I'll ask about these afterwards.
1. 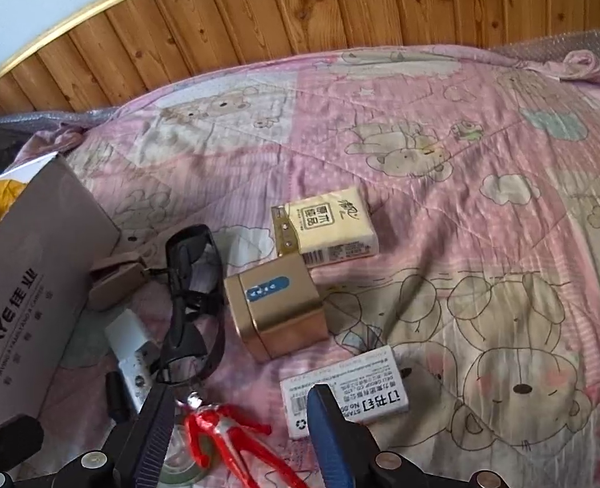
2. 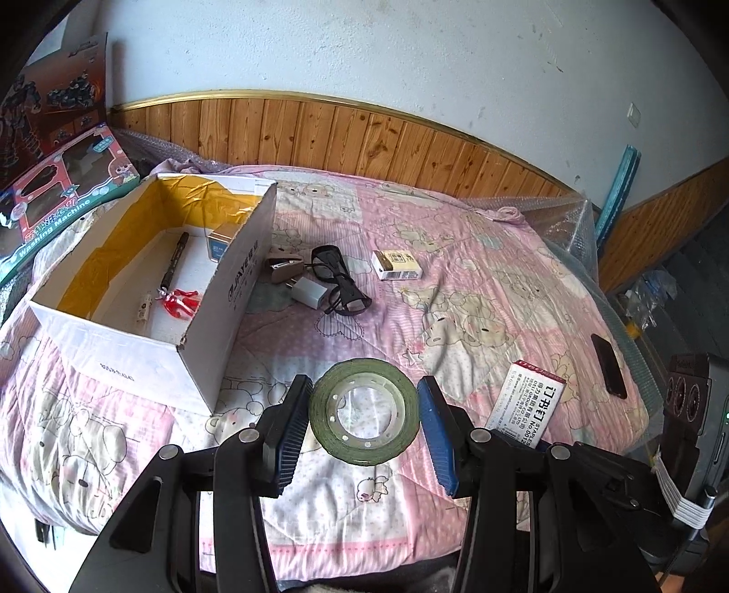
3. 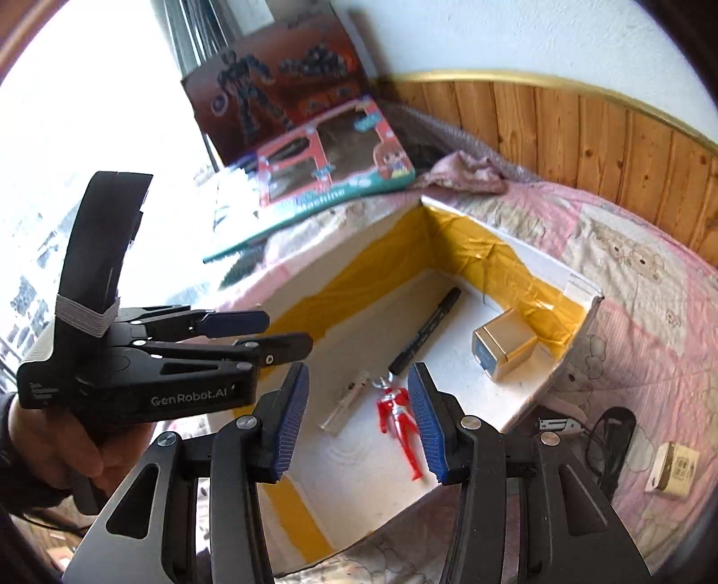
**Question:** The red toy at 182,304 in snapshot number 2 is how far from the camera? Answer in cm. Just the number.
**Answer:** 30.7

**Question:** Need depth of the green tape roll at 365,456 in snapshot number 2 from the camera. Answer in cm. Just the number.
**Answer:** 10.8

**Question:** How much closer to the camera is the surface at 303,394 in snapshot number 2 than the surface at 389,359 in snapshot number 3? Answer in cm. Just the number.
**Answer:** 20.6

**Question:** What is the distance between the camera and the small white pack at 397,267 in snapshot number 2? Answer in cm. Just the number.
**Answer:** 45.2

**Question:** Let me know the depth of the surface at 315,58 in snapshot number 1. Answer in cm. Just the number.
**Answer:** 51.7

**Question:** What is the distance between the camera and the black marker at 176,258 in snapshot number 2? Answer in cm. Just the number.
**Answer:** 36.1

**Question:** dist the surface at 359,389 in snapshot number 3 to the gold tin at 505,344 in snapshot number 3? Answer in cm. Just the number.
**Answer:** 16.1

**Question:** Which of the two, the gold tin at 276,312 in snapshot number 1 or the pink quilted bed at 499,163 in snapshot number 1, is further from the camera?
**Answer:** pink quilted bed

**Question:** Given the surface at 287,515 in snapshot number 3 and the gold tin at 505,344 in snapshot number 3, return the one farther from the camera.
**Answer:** gold tin at 505,344 in snapshot number 3

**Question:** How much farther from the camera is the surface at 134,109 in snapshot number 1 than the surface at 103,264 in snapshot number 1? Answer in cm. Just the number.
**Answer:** 28.7

